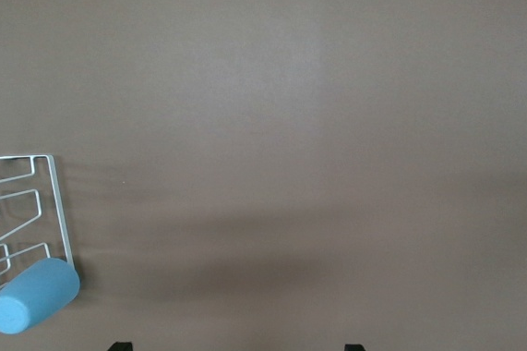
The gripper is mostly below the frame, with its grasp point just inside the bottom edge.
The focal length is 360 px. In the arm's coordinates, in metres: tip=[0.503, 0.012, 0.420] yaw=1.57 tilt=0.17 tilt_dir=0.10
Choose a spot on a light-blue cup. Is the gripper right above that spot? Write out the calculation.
Light-blue cup: at (41, 289)
Where the gripper would land: (251, 185)
Error right in the picture ≈ -0.291 m
Error up in the picture ≈ -0.118 m
Picture right, in the arm's axes = (cos(yaw), sin(yaw)) = (cos(1.57), sin(1.57)) = (0.001, 1.000)
Picture up, in the arm's axes = (-sin(yaw), cos(yaw)) = (-1.000, 0.001)
Move = error right * picture right + error up * picture up = -0.291 * (0.001, 1.000) + (-0.118) * (-1.000, 0.001) = (0.118, -0.291) m
New position = tip + move = (0.503, 0.012) + (0.118, -0.291) = (0.621, -0.279) m
Distance to move = sqrt(0.118^2 + (-0.291)^2) = 0.314 m
Lined up (within 0.02 m)? 0.314 >= 0.02, so no
